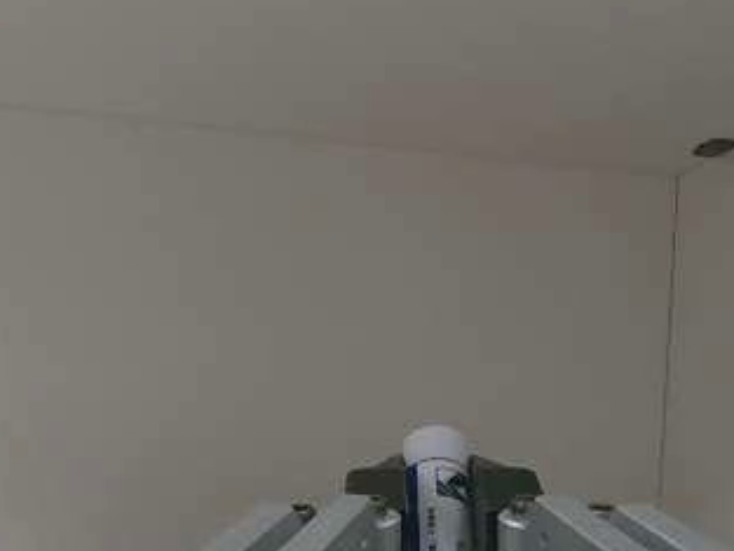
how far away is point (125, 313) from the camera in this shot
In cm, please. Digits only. 37.7
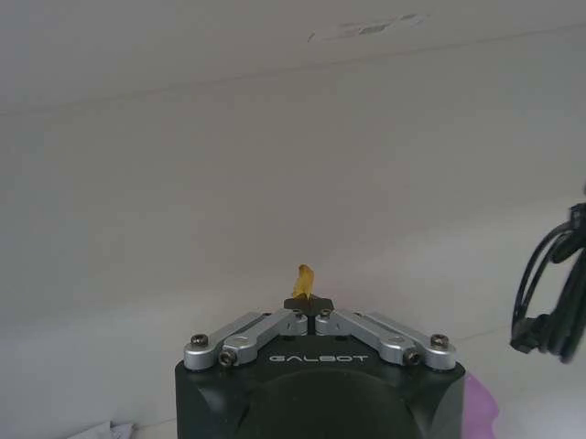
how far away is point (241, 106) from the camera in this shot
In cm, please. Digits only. 33.7
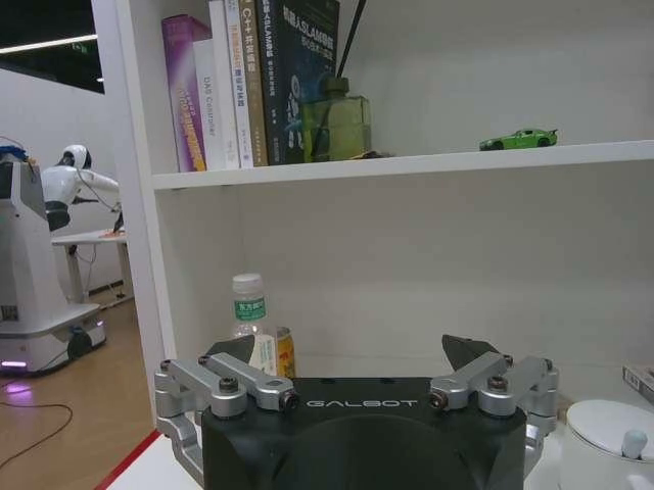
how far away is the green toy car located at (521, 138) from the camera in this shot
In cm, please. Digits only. 45.2
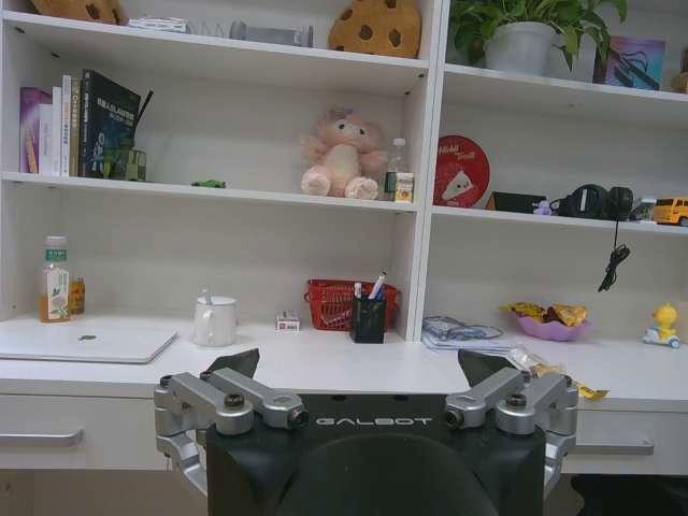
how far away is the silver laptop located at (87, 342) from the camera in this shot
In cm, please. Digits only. 83.0
